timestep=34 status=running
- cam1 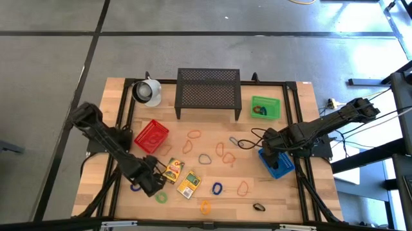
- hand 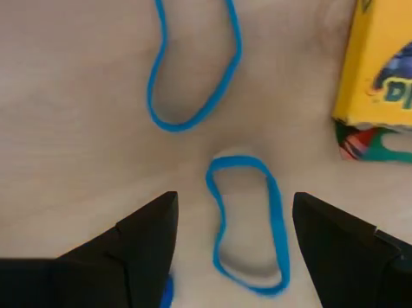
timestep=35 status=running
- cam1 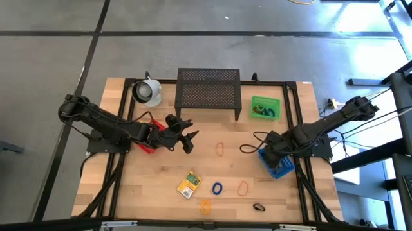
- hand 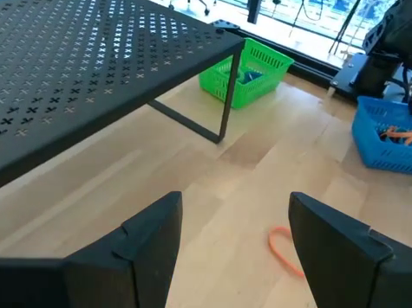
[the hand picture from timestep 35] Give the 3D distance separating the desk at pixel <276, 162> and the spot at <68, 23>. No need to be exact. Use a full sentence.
From the desk at pixel <276, 162> to the spot at <68, 23> it is 30 cm.
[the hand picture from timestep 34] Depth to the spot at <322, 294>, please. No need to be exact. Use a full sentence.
The distance from the camera to the spot at <322, 294> is 8 cm.
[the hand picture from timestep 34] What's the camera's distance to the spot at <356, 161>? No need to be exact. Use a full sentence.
The spot at <356, 161> sits 11 cm from the camera.
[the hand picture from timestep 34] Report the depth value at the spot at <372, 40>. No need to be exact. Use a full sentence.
Relative to the camera, the spot at <372, 40> sits at a depth of 9 cm.
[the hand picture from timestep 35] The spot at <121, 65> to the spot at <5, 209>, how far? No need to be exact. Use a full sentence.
As the crow flies, the spot at <121, 65> to the spot at <5, 209> is 20 cm.
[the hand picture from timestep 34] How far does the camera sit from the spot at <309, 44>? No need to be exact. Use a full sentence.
From where the picture was taken, the spot at <309, 44> is about 9 cm away.
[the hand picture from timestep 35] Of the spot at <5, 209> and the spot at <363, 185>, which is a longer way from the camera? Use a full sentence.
Comparing the spot at <5, 209> with the spot at <363, 185>, the object at greater depth is the spot at <363, 185>.
